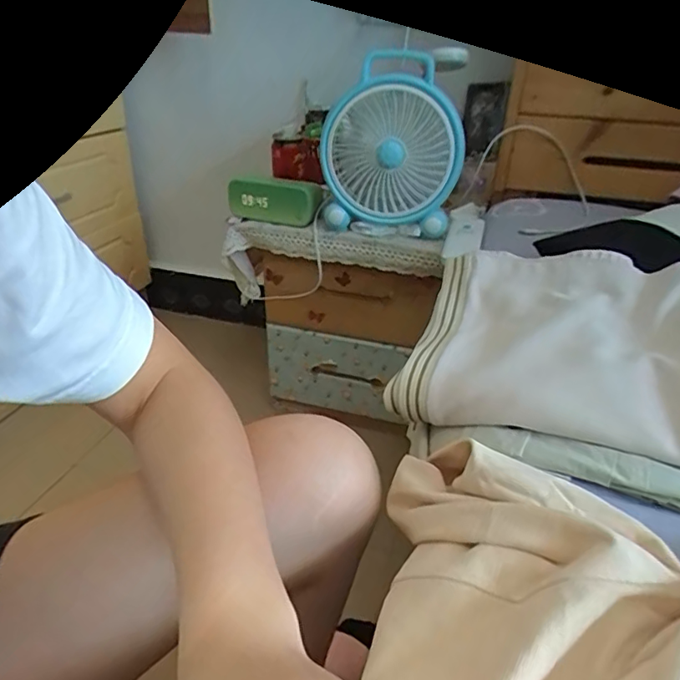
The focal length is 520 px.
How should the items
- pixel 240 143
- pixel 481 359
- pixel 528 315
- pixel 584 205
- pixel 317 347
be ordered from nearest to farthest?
1. pixel 481 359
2. pixel 528 315
3. pixel 584 205
4. pixel 317 347
5. pixel 240 143

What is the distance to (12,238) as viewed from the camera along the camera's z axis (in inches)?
9.86

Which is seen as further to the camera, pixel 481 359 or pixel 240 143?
pixel 240 143

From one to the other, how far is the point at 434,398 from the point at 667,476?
16.7cm

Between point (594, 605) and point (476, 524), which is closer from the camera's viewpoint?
point (594, 605)

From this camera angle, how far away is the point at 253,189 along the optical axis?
33.11 inches

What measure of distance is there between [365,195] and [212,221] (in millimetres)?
623

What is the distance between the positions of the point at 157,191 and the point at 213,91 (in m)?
0.293

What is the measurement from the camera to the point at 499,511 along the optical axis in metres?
0.316

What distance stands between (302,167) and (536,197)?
384mm

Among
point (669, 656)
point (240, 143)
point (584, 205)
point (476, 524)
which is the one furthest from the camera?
point (240, 143)

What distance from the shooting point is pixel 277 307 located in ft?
3.131

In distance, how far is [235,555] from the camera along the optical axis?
0.227 m

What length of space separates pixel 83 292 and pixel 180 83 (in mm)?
1166

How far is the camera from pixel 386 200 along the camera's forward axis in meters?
0.779

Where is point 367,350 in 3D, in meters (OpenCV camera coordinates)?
(0.049, 0.019, 0.940)

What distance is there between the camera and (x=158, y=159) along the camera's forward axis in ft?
4.340

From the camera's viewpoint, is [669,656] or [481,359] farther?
[481,359]

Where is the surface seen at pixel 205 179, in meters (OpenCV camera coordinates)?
(-0.335, -0.399, 1.286)

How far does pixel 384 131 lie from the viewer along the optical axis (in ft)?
2.337

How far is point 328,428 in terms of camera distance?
36.0 cm

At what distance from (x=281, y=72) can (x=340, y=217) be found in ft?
1.603

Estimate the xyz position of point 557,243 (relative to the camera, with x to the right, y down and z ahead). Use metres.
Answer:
(0.285, -0.127, 0.679)
